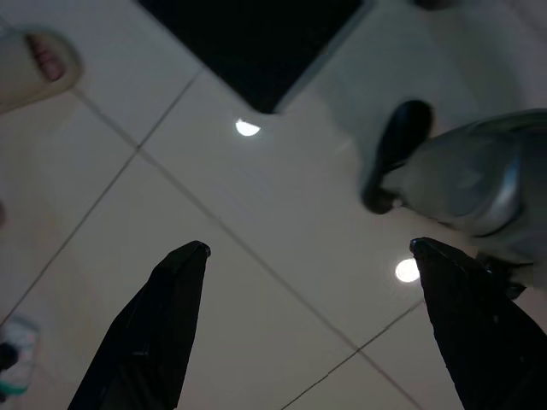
What is the true 3D distance from the spot at pixel column 112, row 178 to the spot at pixel column 267, row 128? Report lengths in centimeters. Answer in JSON.
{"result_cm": 32.2}
I need to know if the spot at pixel column 295, row 107 is closer than 80 cm to the camera. Answer in JSON.
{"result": true}
Say the depth of the spot at pixel column 112, row 178. Report lengths in centimeters. Answer in JSON.
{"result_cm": 67.0}
How far is the spot at pixel column 267, row 128 beyond the spot at pixel column 457, row 284 as seen from the camera? Report lengths in centimeters. Answer in JSON.
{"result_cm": 50.9}
